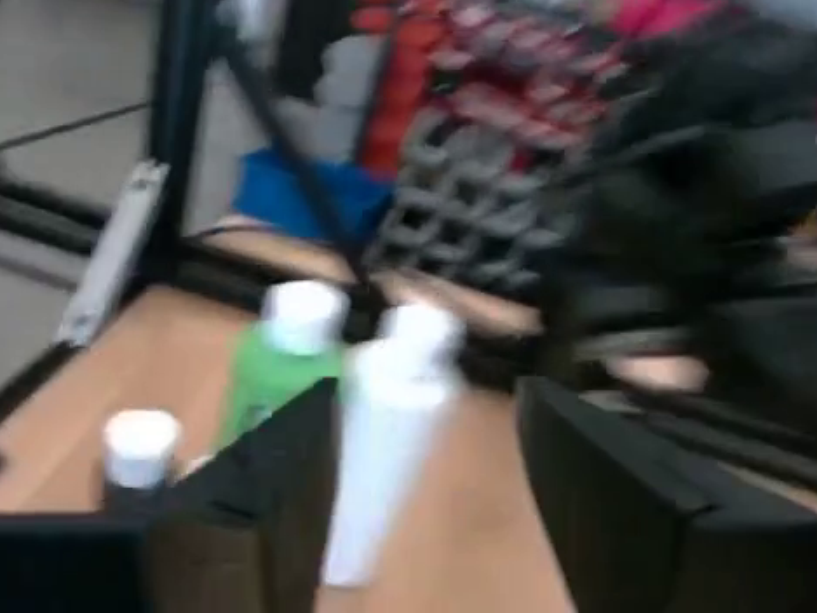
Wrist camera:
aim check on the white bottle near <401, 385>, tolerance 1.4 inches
No.
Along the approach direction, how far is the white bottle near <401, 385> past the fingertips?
4.8 inches.
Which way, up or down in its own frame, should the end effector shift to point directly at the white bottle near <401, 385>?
Down.
